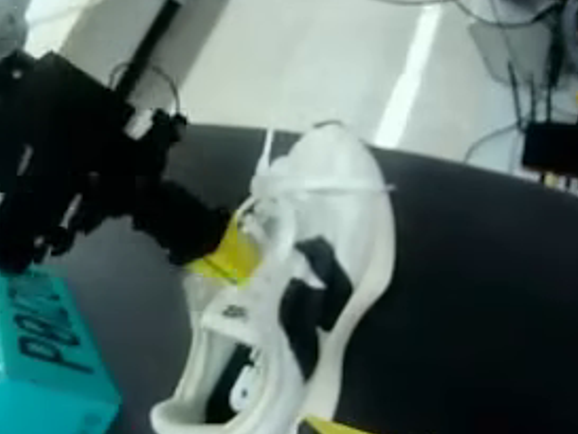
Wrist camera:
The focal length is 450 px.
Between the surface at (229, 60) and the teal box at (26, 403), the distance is 2.23 m.
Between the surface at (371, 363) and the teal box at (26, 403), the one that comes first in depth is the surface at (371, 363).
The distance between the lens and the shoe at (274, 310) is 0.29 m.
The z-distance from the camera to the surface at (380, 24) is 1.68 m.
